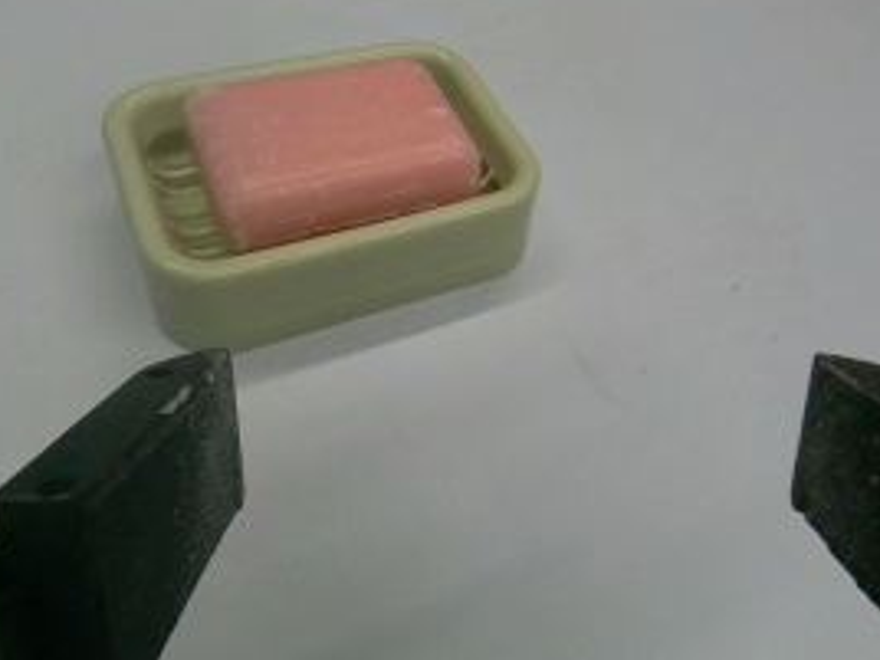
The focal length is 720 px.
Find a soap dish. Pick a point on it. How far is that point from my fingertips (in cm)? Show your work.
Where the fingertips would meet: pixel (511, 396), depth ≈ 11.4 cm
Soap dish: pixel (244, 300), depth ≈ 19.4 cm
Forward = object depth - fingertip depth = 19.4 - 11.4 = 8.0 cm
Right of the fingertips ≈ -6.6 cm
Down from the fingertips ≈ -2.1 cm
Straight-line distance = sqrt(forward^2 + right^2 + down^2) = sqrt(8.0^2 + (-6.6)^2 + (-2.1)^2) = 10.6 cm
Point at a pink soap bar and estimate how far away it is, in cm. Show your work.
Pixel: (336, 149)
Opposite edges: (206, 174), (458, 114)
Size in the image = sqrt((458 - 206)^2 + (174 - 114)^2) = 259 px
True size ≈ 7.4 cm
Depth = focal length * true size / size in the image = 720 * 7.4 / 259 = 20.6 cm
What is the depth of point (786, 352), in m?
0.239
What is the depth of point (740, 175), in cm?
28.7
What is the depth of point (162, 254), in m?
0.186
